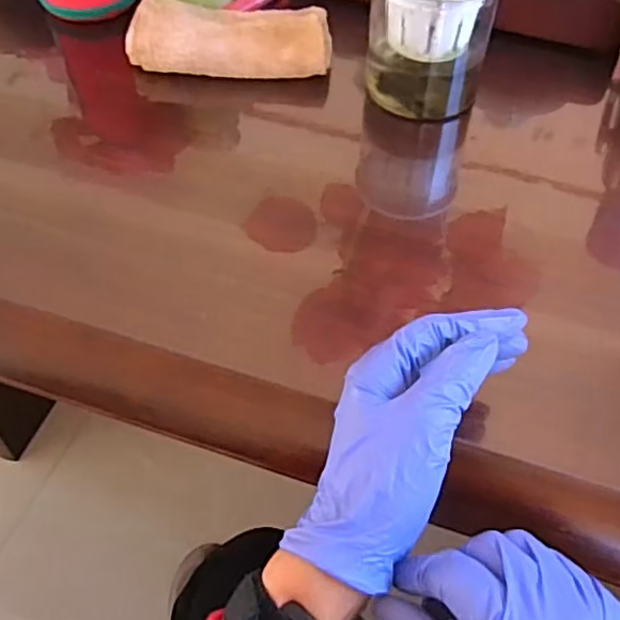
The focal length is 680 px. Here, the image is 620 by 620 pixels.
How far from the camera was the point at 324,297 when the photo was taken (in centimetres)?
83.4

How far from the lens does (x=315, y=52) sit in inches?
22.81

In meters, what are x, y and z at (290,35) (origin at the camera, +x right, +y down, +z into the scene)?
(-0.016, -0.243, 0.590)

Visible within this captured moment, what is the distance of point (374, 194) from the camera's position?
2.201ft

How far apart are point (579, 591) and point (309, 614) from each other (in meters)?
0.12

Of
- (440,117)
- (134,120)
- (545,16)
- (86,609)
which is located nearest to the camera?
(440,117)

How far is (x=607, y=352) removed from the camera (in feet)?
3.29

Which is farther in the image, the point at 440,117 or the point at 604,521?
the point at 440,117

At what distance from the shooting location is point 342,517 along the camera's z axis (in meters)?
0.30

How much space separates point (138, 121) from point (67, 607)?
779 mm

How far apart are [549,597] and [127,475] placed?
0.98 meters

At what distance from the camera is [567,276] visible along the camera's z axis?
102.5cm

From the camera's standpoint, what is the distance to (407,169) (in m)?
0.64

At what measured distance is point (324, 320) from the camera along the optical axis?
83.8 cm

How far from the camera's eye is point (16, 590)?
3.533 feet

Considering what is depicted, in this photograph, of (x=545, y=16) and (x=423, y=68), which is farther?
(x=545, y=16)

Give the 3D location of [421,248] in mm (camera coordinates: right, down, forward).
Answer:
(131, -72, 771)

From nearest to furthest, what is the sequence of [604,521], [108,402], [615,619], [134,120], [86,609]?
1. [615,619]
2. [604,521]
3. [108,402]
4. [134,120]
5. [86,609]

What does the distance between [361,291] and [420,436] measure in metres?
0.51

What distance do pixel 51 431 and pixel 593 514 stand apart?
103.1 cm

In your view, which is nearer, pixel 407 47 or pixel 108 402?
pixel 108 402

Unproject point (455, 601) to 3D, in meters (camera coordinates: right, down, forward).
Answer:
(0.062, 0.121, 0.284)

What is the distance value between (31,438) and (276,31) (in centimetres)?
87.4
